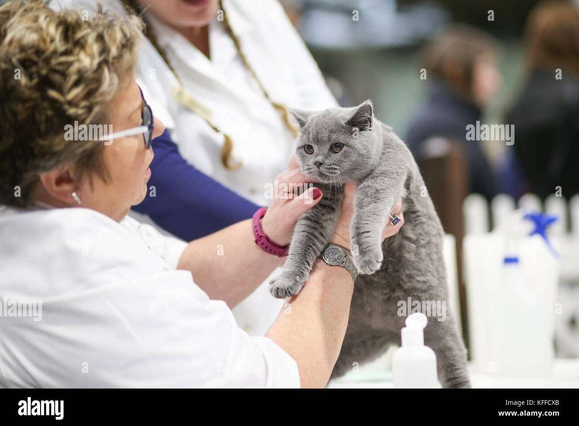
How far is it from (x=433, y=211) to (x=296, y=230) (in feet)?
0.93

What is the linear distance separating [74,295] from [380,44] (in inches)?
283

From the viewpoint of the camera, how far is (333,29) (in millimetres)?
6536

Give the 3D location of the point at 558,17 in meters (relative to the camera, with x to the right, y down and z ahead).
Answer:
(1.30, -0.94, 2.63)

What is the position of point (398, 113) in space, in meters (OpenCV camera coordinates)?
(1.56, -1.43, 7.85)

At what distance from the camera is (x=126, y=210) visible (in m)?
0.92

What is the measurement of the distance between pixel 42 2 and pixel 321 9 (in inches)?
220

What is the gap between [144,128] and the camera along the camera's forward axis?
0.88m

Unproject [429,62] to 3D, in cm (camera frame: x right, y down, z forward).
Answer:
(77, -83, 302)

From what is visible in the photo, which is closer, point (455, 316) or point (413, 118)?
point (455, 316)

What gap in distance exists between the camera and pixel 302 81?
1505 millimetres

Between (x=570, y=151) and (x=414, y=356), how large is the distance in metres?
2.29

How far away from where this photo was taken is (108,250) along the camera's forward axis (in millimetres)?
739

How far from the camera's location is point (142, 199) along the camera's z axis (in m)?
0.97

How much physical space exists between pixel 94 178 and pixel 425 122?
7.59 ft

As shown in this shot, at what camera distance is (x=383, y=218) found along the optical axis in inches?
34.8

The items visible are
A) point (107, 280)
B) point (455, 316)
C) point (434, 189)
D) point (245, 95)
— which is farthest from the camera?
point (434, 189)

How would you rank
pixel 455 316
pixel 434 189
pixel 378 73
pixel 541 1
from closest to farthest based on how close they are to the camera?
pixel 455 316, pixel 434 189, pixel 541 1, pixel 378 73

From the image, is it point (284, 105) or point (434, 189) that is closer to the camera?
point (284, 105)

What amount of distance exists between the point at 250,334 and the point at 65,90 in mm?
701

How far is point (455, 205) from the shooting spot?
203 cm

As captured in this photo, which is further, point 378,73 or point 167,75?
point 378,73
